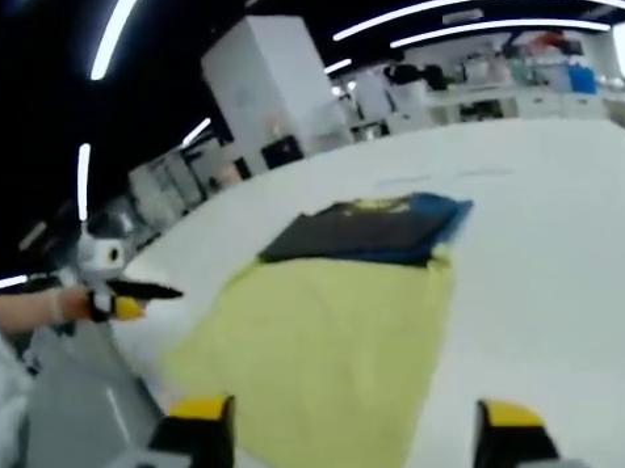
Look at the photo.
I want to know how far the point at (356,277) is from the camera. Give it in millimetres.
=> About 314 millimeters.
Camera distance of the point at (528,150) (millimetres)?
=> About 459 millimeters.
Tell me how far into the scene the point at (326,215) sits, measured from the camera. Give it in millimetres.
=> About 529 millimeters.
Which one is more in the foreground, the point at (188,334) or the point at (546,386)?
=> The point at (546,386).
